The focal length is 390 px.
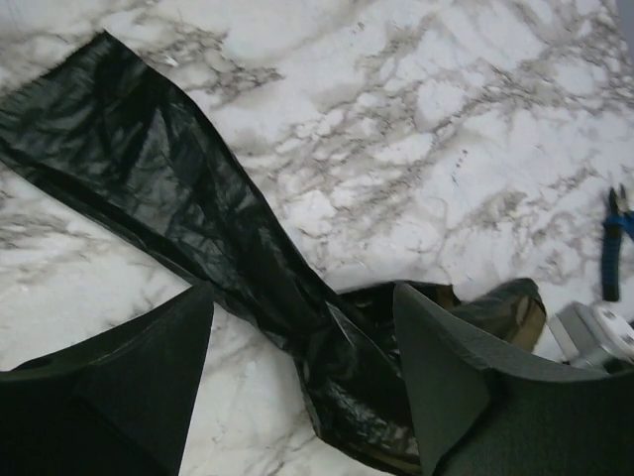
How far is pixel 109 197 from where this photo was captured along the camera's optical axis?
269 mm

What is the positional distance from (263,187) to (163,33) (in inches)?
5.52

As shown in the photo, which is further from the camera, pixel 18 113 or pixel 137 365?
pixel 18 113

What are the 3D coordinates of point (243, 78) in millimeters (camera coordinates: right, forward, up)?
(-64, 321, 136)

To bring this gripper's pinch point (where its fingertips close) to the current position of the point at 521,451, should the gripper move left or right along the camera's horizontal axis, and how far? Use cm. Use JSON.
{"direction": "right", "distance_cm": 3.8}

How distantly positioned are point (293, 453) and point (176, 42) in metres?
0.34

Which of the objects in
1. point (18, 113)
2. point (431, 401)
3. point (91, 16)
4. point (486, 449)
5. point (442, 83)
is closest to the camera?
point (486, 449)

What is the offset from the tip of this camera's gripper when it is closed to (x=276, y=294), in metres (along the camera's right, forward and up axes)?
(-0.024, 0.127, -0.018)

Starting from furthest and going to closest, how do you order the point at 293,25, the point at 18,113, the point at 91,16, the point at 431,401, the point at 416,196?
the point at 416,196
the point at 293,25
the point at 91,16
the point at 18,113
the point at 431,401

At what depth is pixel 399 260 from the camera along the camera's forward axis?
370 millimetres

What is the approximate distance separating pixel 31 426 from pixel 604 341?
0.859 ft

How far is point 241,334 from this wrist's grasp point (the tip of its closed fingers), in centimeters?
17.2

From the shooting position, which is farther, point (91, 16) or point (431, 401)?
point (91, 16)

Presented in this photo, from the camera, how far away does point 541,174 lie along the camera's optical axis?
46.5 cm

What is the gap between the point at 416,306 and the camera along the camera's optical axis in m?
0.12

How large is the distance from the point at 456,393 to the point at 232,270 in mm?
222

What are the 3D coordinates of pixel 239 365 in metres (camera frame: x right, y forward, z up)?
(-0.063, 0.301, -0.095)

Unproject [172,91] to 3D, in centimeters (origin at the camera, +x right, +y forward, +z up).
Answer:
(-11.2, 29.3, 11.5)

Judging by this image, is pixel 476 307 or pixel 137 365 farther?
pixel 476 307

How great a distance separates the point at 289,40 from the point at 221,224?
7.15 inches

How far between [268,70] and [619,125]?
51.3 cm

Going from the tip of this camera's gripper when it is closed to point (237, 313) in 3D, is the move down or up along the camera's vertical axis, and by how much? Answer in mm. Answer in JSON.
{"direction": "down", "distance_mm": 34}

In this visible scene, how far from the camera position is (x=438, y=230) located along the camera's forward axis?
0.39 meters

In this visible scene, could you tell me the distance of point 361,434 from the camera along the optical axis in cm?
28.1

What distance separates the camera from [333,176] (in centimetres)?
34.8

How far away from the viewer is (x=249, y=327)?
306 millimetres

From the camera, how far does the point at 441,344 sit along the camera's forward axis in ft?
0.30
